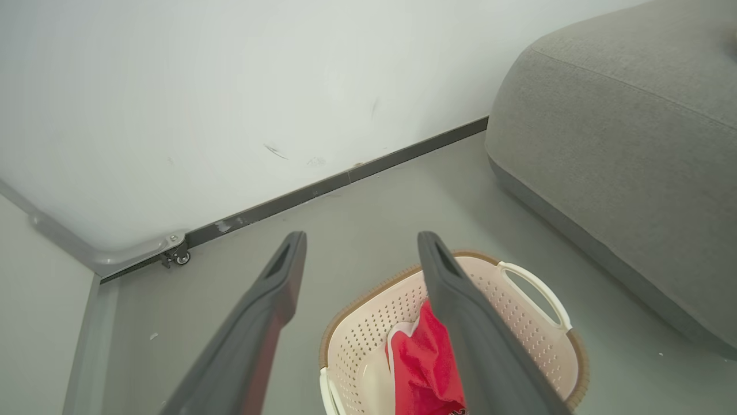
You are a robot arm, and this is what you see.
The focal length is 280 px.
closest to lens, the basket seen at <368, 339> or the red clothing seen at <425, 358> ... the red clothing
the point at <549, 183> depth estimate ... 51.5cm
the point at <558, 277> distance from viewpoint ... 54.8cm
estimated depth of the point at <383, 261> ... 63.7cm
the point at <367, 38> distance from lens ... 61.1cm
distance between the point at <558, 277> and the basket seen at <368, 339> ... 39.1cm
